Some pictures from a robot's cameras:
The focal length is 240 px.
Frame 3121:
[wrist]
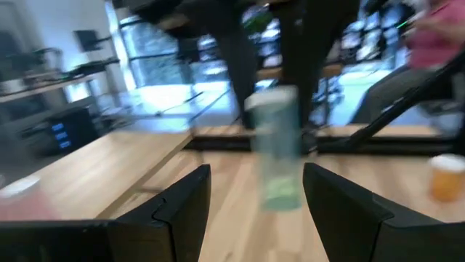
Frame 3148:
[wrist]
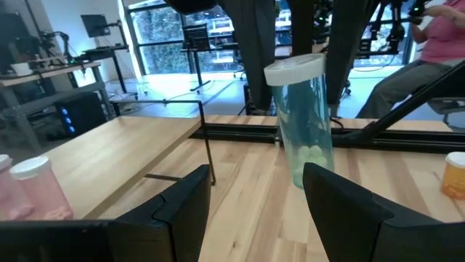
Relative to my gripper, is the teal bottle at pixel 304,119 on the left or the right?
Right

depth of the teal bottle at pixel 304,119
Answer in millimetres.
105 millimeters

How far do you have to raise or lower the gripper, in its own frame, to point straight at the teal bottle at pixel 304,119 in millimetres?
Up: 25 millimeters

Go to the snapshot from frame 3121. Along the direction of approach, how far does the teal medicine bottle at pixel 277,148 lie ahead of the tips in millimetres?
19 millimeters

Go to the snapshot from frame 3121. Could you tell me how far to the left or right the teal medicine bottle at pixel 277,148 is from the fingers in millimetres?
Right: 13 millimeters

